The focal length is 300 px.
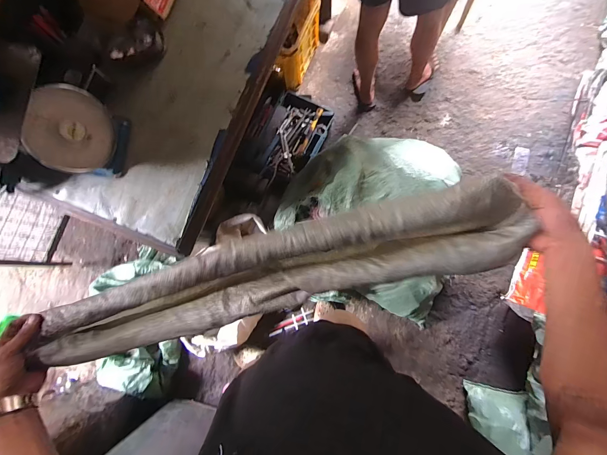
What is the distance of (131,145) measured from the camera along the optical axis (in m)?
0.82

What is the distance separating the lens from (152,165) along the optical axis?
82.7 cm

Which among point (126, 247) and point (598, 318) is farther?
point (126, 247)

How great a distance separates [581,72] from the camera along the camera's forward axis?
5.067 feet

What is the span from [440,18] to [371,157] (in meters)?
0.65

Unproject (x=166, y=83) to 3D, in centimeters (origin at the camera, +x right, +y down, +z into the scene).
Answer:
(-38.4, -40.4, 84.7)

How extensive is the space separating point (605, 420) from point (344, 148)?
3.705 ft

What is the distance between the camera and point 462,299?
1418mm

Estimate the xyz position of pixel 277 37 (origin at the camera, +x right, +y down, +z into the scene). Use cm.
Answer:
(-7.6, -55.4, 87.9)

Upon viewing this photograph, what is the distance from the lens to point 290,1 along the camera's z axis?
0.88 meters

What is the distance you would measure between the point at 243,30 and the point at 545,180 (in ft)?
4.95

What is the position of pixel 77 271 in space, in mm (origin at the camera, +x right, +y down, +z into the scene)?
(-1127, 219, 1505)

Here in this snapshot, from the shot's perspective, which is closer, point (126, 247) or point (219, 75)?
point (219, 75)

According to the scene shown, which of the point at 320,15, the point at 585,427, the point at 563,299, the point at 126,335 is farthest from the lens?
the point at 320,15

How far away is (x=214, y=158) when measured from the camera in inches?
32.27

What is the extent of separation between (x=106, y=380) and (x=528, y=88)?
245.9 centimetres

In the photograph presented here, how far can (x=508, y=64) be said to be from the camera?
161.6cm

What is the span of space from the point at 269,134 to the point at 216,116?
688mm

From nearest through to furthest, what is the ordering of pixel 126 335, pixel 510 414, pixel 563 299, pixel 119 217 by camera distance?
pixel 563 299, pixel 126 335, pixel 119 217, pixel 510 414

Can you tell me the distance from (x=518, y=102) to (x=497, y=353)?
1255 millimetres

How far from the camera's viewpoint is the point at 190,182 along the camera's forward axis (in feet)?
2.65

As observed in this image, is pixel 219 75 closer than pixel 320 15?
Yes

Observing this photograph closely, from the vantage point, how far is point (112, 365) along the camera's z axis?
129.8 centimetres
